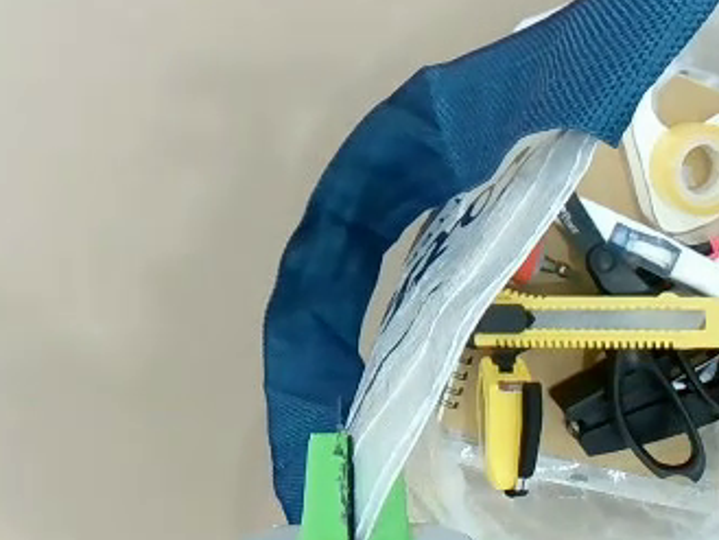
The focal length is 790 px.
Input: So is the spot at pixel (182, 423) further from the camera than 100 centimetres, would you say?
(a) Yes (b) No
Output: b
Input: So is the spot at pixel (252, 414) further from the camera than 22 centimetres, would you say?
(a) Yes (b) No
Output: a
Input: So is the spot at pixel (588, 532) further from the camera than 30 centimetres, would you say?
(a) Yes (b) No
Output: a
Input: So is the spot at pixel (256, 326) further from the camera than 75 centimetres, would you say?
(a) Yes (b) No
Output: b
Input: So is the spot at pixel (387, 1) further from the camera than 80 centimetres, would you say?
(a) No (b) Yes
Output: a
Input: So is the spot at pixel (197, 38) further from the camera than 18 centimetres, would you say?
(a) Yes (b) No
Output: a
